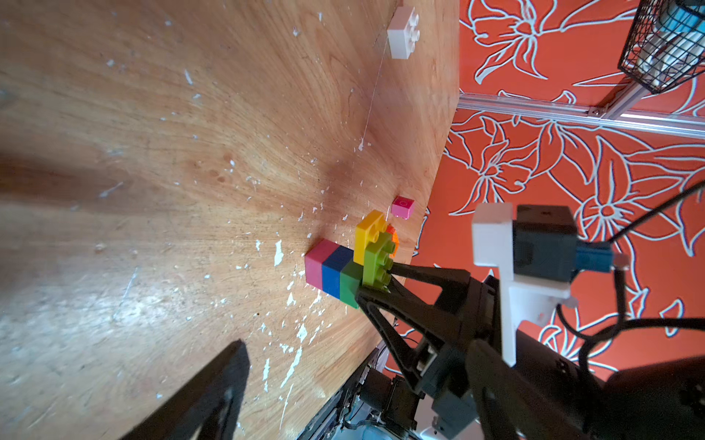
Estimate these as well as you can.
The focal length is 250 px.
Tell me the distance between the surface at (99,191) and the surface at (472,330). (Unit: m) roughly 0.201 m
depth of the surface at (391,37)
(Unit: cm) Approximately 25.7 cm.
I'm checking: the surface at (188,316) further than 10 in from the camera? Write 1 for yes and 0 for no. 0
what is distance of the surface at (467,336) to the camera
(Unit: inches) It's 6.3 in away.
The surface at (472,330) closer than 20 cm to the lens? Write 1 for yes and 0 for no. 1
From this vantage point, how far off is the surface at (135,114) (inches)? It's about 3.7 in away.
